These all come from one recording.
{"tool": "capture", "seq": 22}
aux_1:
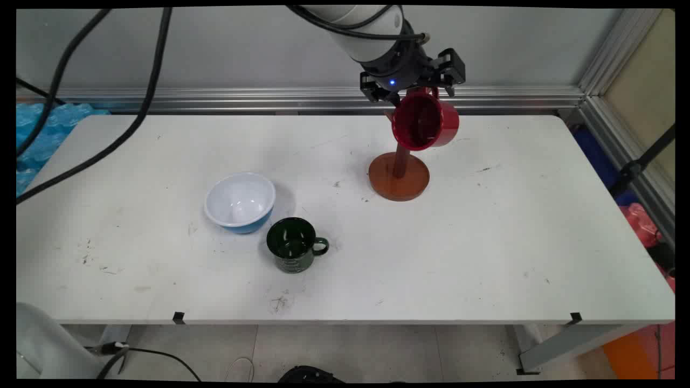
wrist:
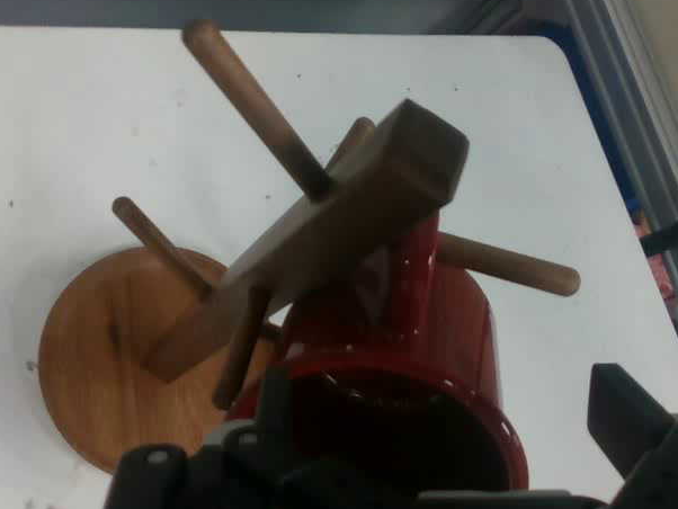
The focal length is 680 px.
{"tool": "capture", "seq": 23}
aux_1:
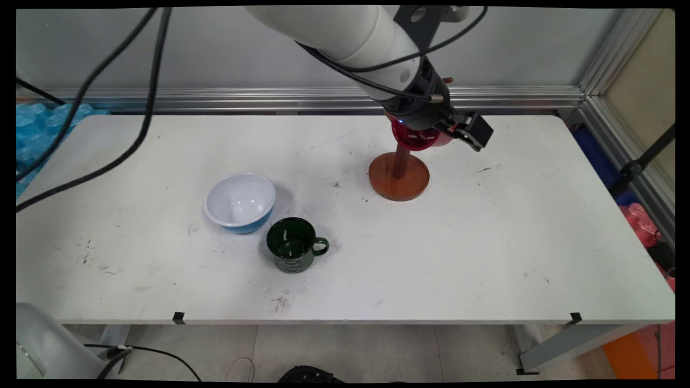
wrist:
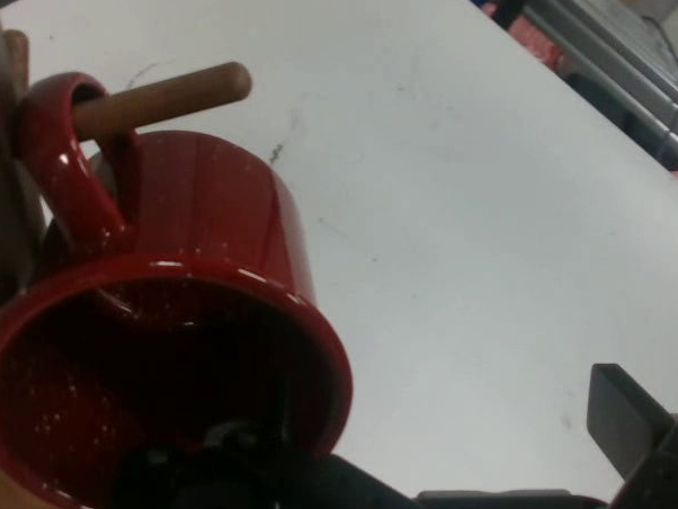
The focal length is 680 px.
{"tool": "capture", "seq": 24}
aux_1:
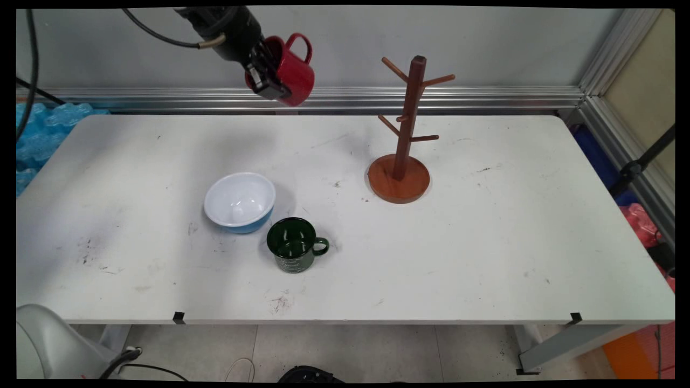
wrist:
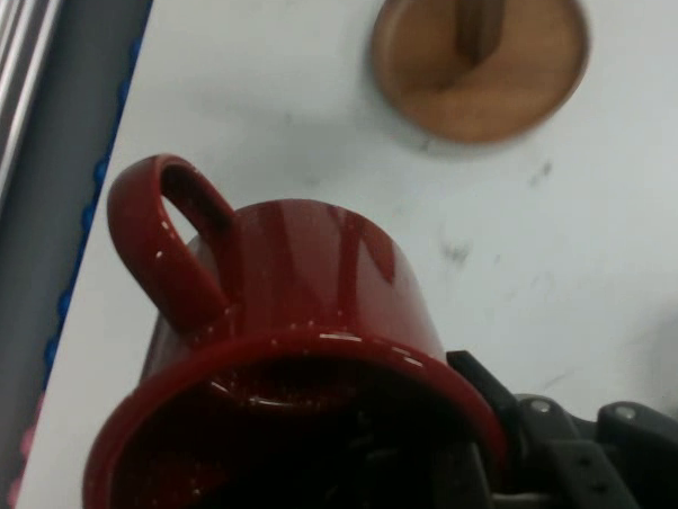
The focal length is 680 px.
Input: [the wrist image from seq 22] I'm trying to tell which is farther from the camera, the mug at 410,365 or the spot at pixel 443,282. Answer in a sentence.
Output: The spot at pixel 443,282 is deeper.
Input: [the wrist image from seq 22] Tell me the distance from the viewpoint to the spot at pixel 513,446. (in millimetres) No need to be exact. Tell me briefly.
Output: About 208 millimetres.
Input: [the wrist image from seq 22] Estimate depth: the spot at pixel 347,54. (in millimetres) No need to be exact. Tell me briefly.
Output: 608 millimetres or so.
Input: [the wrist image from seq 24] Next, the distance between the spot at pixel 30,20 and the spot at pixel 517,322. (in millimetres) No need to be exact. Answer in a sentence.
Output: It comes to 448 millimetres.
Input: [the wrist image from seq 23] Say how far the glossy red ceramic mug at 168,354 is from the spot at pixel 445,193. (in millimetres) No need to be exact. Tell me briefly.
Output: Roughly 342 millimetres in a straight line.
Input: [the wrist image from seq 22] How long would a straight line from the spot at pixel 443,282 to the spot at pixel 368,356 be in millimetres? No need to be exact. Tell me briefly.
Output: Just about 56 millimetres.
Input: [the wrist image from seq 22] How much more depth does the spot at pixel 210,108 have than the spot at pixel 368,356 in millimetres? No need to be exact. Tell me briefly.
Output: Just about 326 millimetres.
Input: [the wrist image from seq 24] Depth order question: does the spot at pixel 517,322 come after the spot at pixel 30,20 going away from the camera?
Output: no
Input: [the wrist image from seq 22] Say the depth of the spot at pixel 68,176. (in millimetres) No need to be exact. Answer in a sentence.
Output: That's 460 millimetres.
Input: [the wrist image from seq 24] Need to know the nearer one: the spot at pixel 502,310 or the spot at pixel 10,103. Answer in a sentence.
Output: The spot at pixel 502,310 is closest.
